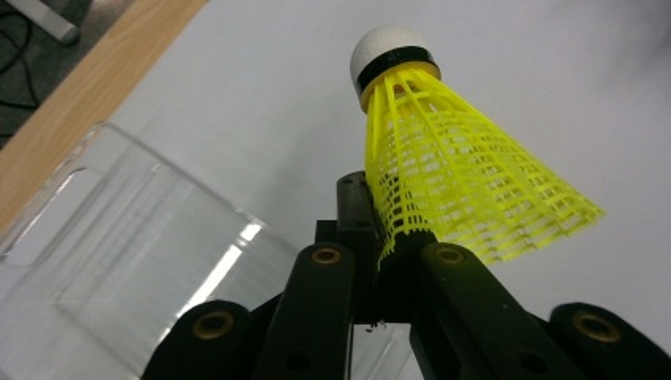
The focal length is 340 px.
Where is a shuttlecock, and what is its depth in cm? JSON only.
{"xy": [459, 186], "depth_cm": 8.5}
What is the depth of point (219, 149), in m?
0.31
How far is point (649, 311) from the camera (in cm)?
25.1
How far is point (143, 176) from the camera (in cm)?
30.7
